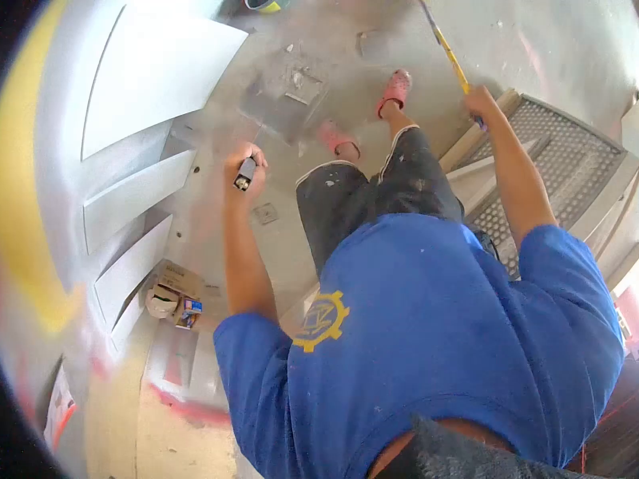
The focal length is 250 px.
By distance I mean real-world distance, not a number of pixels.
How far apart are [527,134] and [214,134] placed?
1.539m

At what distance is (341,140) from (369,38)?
1.735ft

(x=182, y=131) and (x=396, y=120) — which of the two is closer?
(x=396, y=120)

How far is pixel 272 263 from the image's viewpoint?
1.571m

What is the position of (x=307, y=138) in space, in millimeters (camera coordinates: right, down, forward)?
(-63, -462, 1064)

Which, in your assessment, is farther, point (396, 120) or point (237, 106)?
point (237, 106)

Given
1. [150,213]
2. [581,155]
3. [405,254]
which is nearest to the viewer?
[405,254]

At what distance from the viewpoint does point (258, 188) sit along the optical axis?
381 mm

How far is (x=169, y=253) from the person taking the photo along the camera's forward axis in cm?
157.5

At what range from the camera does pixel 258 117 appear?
3.221 feet

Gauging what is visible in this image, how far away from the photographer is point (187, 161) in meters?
1.106

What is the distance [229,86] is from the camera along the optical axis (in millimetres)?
911

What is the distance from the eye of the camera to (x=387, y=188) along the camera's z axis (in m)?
0.574

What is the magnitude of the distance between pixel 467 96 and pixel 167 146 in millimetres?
1354

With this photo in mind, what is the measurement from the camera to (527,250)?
0.739ft

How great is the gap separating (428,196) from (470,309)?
1.217ft

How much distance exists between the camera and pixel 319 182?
72.2 cm

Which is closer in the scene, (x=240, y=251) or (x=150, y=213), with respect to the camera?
(x=240, y=251)

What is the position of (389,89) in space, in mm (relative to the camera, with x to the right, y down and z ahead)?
(287, -649, 887)

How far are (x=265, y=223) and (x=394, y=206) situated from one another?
1.040 meters

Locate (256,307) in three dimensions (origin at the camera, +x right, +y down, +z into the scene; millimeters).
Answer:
(-113, 120, 416)

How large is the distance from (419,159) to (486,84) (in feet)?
2.939

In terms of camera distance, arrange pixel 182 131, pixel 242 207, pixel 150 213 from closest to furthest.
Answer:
pixel 242 207 < pixel 182 131 < pixel 150 213
